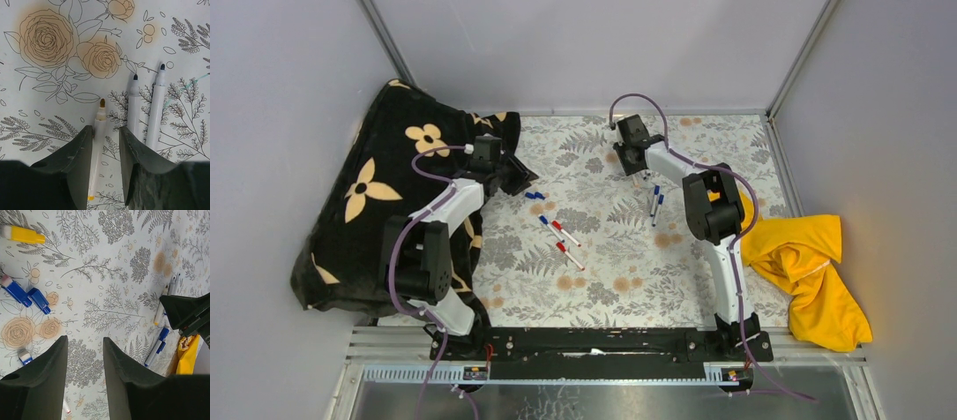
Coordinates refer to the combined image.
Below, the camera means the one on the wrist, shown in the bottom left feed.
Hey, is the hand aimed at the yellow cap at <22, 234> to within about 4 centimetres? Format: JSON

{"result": false}

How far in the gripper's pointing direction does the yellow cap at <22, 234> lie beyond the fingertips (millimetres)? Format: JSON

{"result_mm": 92}

